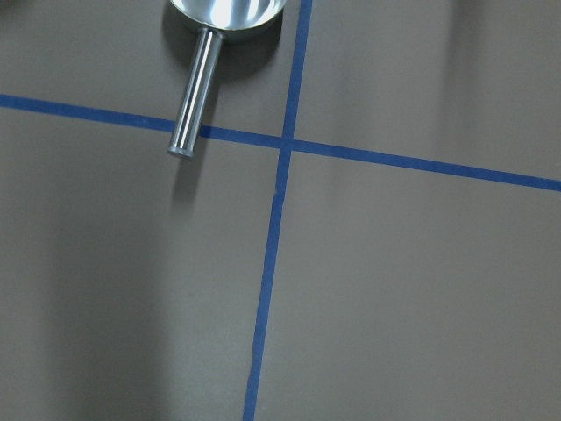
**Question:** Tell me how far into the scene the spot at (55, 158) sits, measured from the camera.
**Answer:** 32.1 cm or so.

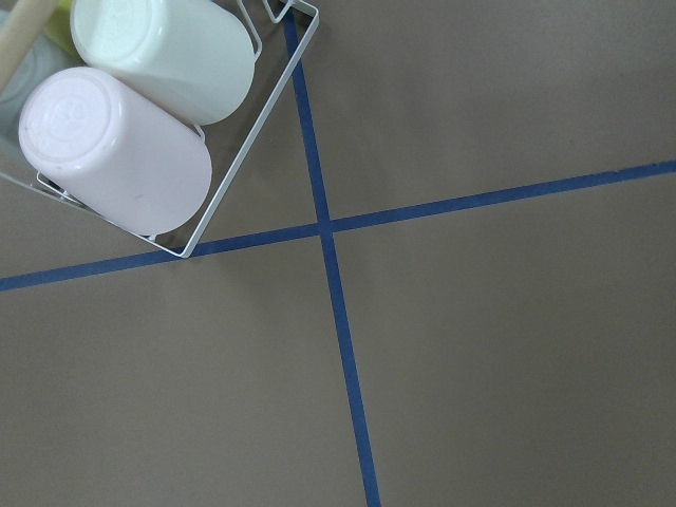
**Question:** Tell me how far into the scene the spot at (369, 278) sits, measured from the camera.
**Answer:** 38.2 cm or so.

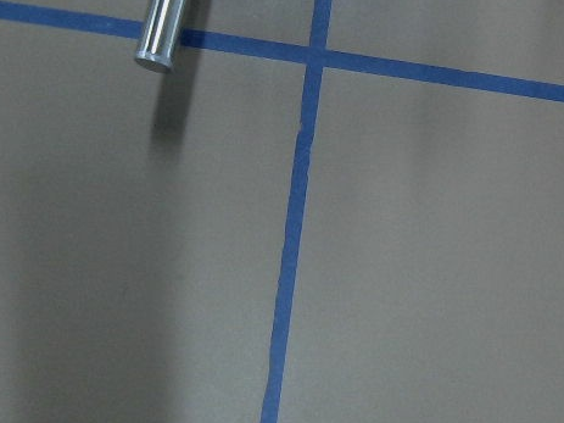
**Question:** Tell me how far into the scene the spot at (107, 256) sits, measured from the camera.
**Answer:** 33.2 cm or so.

